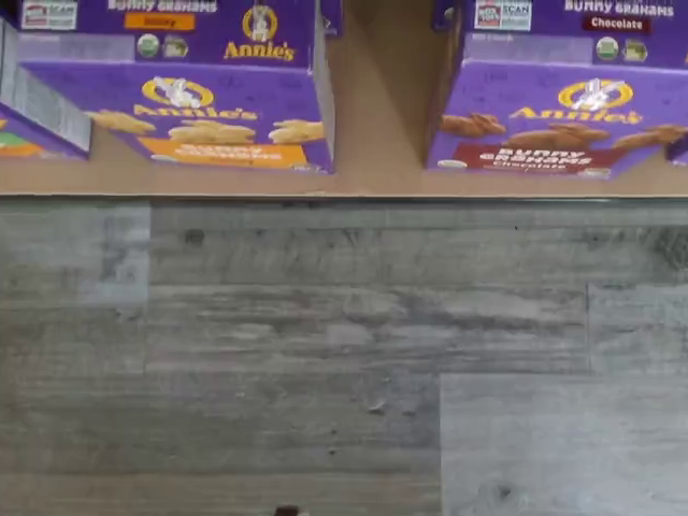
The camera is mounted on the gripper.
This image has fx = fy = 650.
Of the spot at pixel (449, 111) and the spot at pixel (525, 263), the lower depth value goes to the spot at pixel (449, 111).
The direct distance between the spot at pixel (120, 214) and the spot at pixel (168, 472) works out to 22.2 cm.
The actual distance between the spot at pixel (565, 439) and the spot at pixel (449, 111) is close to 31.6 cm.
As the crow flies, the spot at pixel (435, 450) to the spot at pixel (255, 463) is 15.1 cm.
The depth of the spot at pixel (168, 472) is 54.3 cm.
